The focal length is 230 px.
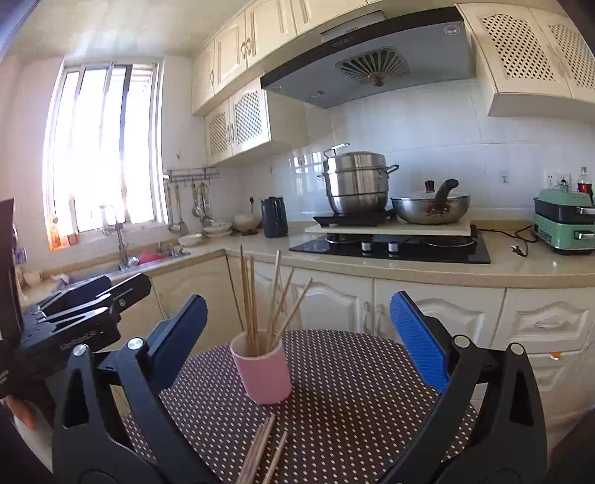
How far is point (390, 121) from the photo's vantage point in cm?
101.9

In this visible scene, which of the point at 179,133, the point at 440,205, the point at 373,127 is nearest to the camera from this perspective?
the point at 440,205

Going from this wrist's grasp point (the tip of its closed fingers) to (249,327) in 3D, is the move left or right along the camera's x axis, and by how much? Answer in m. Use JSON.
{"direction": "left", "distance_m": 0.081}

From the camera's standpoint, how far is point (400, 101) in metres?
0.952

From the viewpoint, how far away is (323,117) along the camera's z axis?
50.04 inches

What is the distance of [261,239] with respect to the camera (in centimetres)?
128.3

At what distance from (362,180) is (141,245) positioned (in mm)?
1384

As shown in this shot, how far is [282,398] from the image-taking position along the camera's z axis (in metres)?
0.296

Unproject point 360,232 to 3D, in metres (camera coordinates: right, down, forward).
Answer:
(0.212, 0.013, 0.782)

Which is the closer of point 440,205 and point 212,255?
point 440,205

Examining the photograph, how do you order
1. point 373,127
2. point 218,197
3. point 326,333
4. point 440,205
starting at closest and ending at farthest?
point 326,333
point 440,205
point 373,127
point 218,197

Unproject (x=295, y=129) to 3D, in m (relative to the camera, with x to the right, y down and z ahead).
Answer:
(-0.021, -0.595, 1.288)

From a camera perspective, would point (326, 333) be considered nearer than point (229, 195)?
Yes

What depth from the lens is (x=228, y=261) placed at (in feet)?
3.783

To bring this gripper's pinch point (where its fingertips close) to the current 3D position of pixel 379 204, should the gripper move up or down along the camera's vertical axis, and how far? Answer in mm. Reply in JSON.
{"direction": "up", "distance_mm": 134}

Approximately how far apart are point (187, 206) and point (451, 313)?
1.645 metres

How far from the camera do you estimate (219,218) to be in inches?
67.54

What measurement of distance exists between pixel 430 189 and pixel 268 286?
0.772 m

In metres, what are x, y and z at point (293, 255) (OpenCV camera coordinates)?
(-0.022, 0.099, 0.875)

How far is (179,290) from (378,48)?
131.3cm

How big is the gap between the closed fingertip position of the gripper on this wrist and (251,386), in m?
0.268

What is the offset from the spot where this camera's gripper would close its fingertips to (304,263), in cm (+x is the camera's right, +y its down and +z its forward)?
(1.6, 8.4, 67.6)

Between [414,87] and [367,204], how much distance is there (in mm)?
689

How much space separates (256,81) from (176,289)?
3.968ft

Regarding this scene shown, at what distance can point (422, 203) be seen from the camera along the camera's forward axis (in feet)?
2.125

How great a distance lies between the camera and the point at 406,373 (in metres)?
0.308

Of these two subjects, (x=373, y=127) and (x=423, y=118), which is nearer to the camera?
(x=423, y=118)
